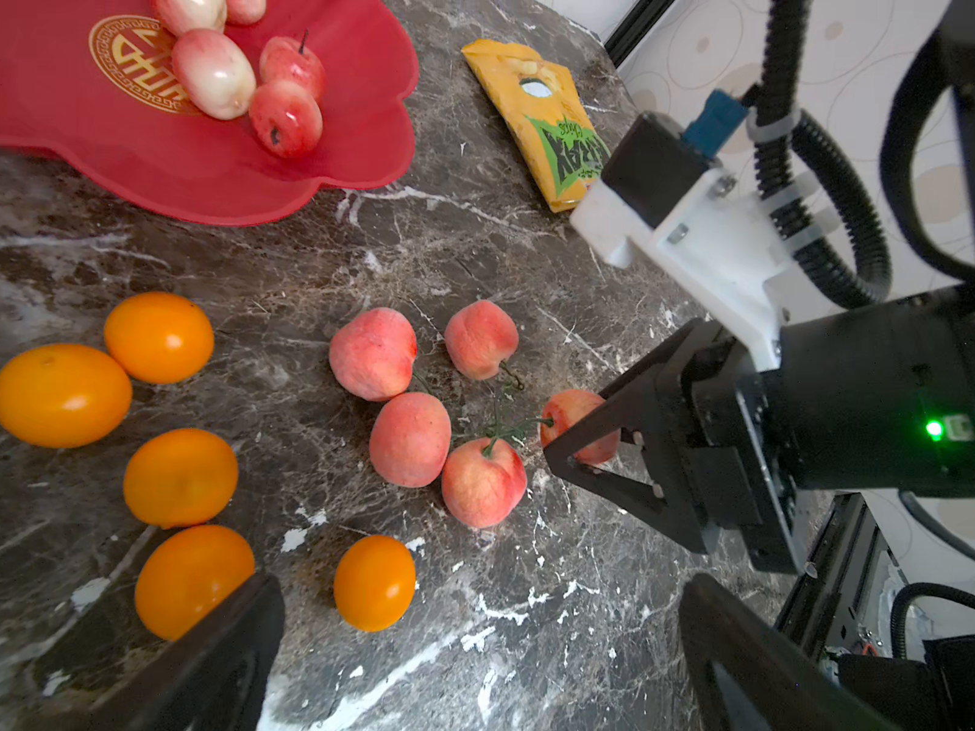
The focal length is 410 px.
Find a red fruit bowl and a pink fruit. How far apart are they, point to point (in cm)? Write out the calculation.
Red fruit bowl: at (40, 74), depth ≈ 18.1 cm
Pink fruit: at (414, 430), depth ≈ 18.0 cm
Gap in the image plane ≈ 22.2 cm
Depth gap = 18.1 - 18.0 = 0.1 cm
Total distance = √(gap in the image plane² + depth gap²) = √(22.2² + 0.1²) = 22.2 cm
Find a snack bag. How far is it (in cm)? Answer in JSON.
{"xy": [528, 84], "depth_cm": 39.8}
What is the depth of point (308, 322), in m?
0.213
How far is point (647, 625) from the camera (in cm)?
26.7
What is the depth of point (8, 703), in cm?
12.0
